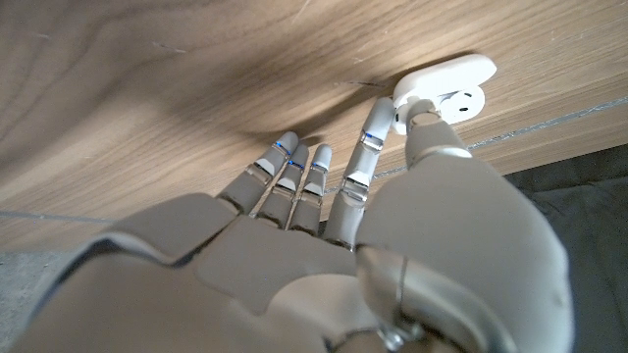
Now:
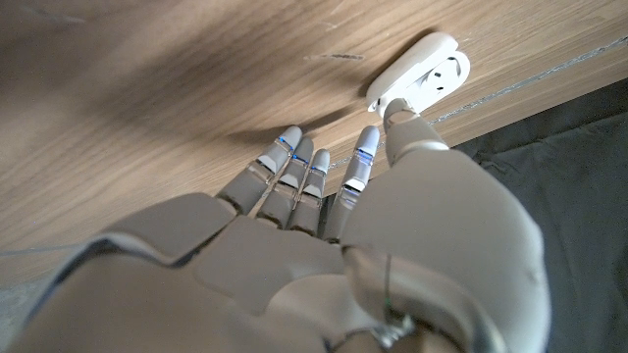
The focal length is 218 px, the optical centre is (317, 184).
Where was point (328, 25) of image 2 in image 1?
[355, 60]
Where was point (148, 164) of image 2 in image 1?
[202, 160]
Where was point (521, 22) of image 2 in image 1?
[543, 61]
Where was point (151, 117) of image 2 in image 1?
[212, 121]
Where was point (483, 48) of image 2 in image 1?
[505, 84]
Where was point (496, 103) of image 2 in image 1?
[531, 138]
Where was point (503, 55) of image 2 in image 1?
[530, 91]
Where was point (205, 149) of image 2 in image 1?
[247, 152]
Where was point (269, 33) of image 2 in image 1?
[307, 64]
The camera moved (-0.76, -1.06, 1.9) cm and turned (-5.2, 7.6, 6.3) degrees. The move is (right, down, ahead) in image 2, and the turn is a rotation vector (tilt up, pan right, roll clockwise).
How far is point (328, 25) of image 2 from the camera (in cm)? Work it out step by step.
Same point in image 1: (355, 60)
Lens distortion: small, but non-square pixels can throw off triangulation
Estimated depth ≈ 10.0 cm
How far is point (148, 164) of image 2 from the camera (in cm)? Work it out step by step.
Same point in image 1: (202, 160)
Lens distortion: small
Corrected for the turn = (202, 160) rotated by (5.2, -7.6, -6.3) degrees = (157, 153)
Shift in y = 153 - 164 = -11 px
Pixels from centre = 153 - 184 = -31 px
Depth = (focal length * move down - pixels from centre * move ahead) / shift = (218 * (-1.06) - (-31) * 1.9) / (-11) = (-231.08 - (-58.9)) / (-11) = -172.18 / (-11) = 15.7 cm
